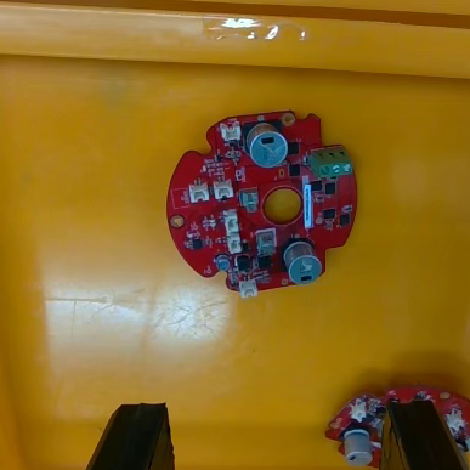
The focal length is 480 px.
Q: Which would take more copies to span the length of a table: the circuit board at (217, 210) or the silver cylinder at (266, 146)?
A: The silver cylinder.
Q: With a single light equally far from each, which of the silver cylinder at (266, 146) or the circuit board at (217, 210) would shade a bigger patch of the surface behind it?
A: The circuit board.
